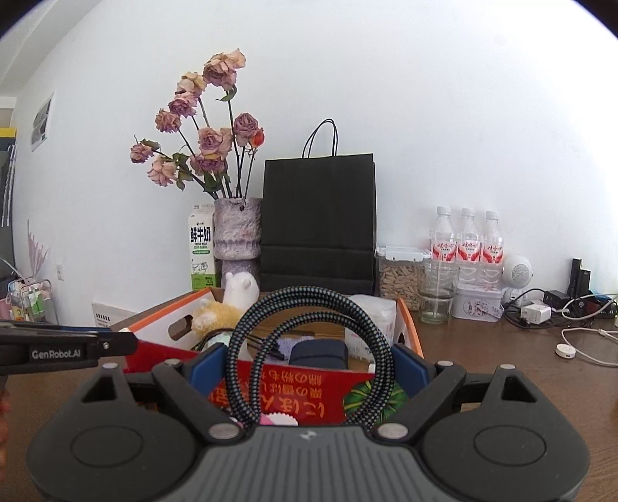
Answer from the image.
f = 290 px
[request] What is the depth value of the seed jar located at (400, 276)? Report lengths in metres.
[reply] 0.569 metres
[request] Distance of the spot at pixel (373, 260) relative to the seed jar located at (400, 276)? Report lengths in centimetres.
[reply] 6.5 centimetres
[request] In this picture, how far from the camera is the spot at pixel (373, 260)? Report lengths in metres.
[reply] 0.573 metres
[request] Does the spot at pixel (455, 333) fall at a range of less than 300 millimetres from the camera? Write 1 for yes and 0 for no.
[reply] 0
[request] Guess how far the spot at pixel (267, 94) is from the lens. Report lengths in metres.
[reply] 0.665 metres
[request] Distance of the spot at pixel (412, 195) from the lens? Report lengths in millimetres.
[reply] 627 millimetres
